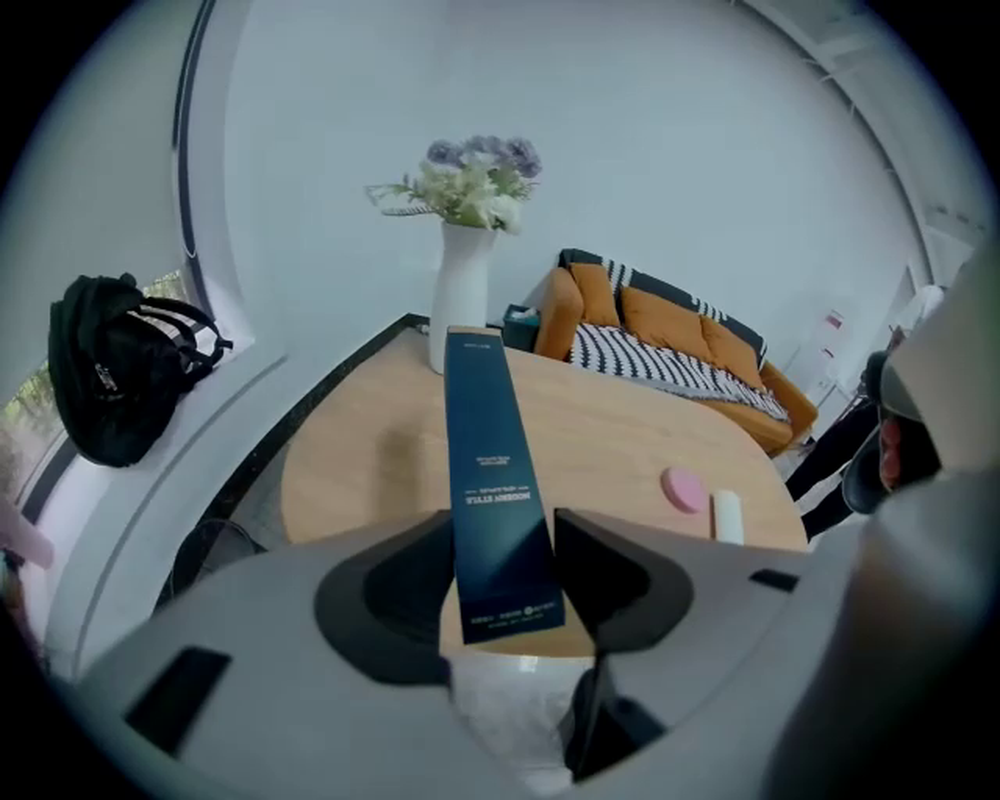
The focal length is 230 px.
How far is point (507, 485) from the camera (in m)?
0.102
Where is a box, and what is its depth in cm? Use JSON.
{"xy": [492, 469], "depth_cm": 10.5}
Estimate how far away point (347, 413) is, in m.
0.297
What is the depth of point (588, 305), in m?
0.979
